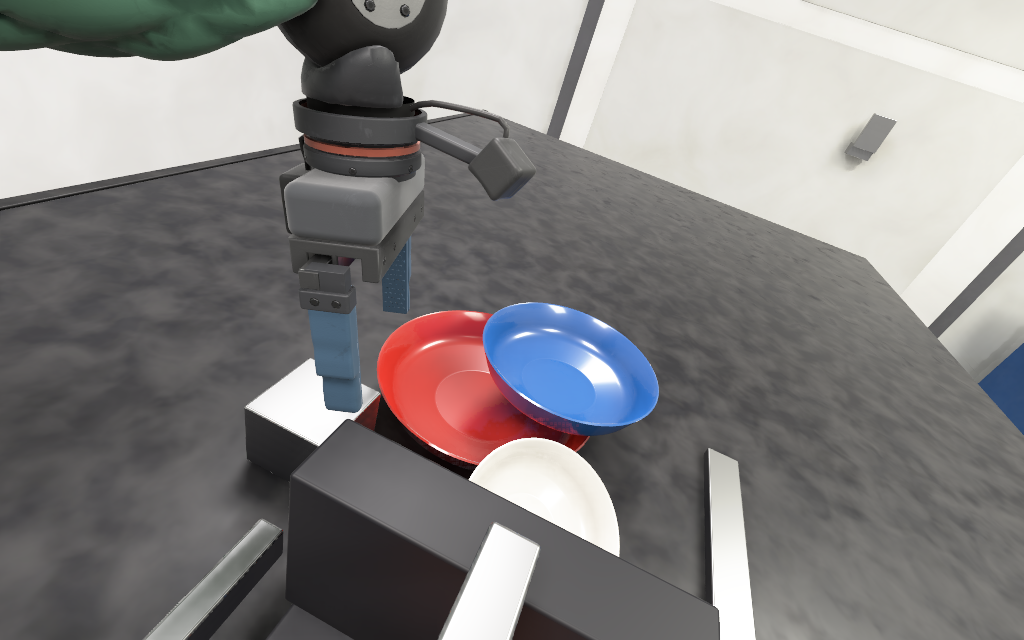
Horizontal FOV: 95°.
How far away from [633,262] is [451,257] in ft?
1.29

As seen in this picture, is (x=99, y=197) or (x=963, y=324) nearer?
(x=99, y=197)

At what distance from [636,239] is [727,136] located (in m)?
1.78

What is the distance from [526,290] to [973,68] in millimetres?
2569

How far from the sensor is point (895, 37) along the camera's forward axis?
2.05 m

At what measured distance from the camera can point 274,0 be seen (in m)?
0.18

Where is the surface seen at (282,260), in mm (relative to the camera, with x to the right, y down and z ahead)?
(-294, -76, 601)

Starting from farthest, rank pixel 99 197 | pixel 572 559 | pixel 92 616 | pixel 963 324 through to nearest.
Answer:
pixel 963 324 > pixel 99 197 > pixel 92 616 > pixel 572 559

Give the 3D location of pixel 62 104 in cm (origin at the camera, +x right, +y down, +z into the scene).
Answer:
(-156.1, -74.8, 162.9)

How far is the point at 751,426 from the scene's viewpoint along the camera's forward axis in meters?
0.60

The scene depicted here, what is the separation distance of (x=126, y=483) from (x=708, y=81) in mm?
2713

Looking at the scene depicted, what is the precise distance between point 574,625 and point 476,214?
31.58 inches

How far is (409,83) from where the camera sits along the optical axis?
114.89 inches

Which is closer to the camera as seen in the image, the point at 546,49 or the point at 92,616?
the point at 92,616

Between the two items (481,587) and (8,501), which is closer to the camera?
(481,587)

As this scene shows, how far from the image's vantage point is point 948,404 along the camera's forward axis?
81.7cm

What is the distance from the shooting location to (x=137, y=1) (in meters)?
0.17

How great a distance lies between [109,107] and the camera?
5.796 ft

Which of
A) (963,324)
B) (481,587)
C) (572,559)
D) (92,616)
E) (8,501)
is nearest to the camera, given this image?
(481,587)

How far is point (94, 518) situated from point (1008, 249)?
3333 mm

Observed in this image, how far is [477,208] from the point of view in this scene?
93.6 centimetres

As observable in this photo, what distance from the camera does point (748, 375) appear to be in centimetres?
70.1

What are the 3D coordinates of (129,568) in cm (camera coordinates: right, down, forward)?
(-23.6, 15.3, 28.9)
